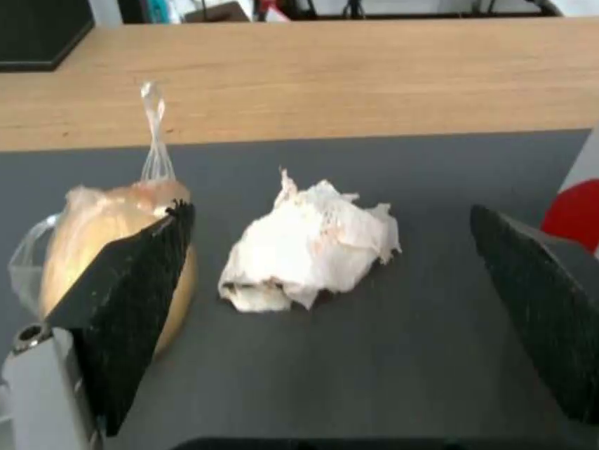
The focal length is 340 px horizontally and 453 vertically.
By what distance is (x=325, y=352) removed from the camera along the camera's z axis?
0.194m

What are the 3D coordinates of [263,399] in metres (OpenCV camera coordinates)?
(-0.019, 0.068, 0.180)

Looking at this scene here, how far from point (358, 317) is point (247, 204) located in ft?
0.354

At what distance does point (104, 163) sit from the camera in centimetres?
29.0

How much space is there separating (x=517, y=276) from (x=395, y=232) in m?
0.145

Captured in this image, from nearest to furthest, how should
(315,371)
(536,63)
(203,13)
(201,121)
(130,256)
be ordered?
1. (130,256)
2. (315,371)
3. (201,121)
4. (536,63)
5. (203,13)

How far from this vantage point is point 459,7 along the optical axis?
2547mm

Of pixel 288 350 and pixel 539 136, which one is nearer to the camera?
pixel 288 350

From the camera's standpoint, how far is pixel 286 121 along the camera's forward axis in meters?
0.331

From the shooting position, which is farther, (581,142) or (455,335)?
(581,142)

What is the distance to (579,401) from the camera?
0.252 ft

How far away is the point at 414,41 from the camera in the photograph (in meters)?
0.443

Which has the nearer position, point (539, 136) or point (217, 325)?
point (217, 325)

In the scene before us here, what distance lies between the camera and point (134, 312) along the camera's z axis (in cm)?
8.6

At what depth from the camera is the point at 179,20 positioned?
0.782m

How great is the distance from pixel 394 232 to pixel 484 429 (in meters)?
0.105

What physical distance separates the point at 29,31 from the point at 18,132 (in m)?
0.126

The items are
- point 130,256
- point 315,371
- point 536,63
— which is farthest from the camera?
point 536,63

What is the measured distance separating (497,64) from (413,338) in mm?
335

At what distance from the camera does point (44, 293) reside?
16.5 cm

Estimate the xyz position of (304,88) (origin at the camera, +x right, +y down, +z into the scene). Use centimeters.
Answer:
(0.5, -11.3, 37.1)

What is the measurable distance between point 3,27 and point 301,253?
411mm

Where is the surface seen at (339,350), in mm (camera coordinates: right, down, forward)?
(22, 53, 195)
